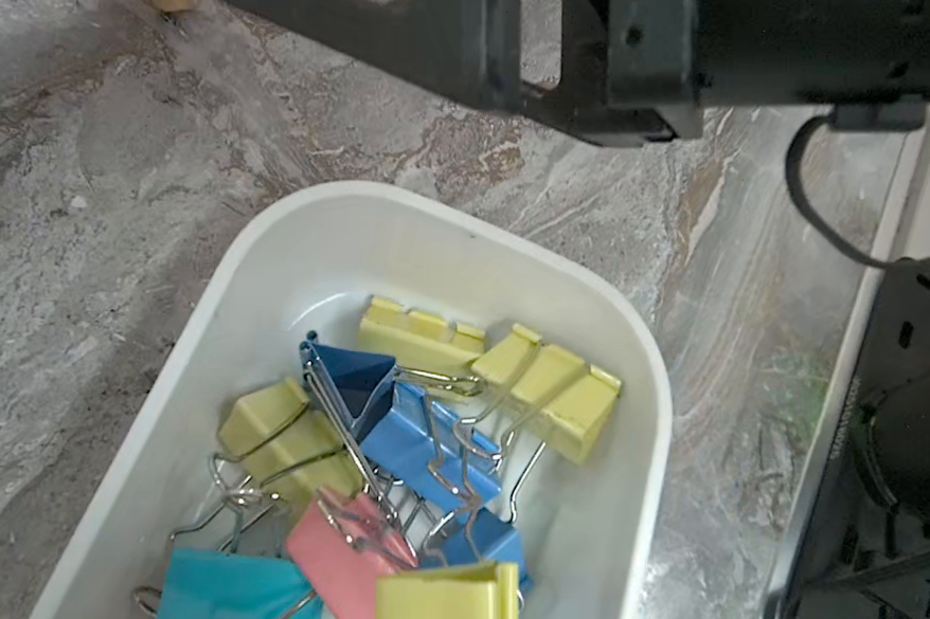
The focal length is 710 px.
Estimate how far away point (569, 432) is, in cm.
26.3
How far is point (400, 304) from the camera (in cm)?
30.8
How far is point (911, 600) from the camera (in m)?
0.307
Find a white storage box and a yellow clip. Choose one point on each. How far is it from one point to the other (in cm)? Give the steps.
White storage box: pixel (347, 242), depth ≈ 27.8 cm
Yellow clip: pixel (432, 344), depth ≈ 28.3 cm
Offset in the image plane ≈ 5.0 cm
Depth offset = 28.3 − 27.8 = 0.5 cm
Distance = √(offset in the image plane² + depth offset²) = √(5.0² + 0.5²) = 5.0 cm
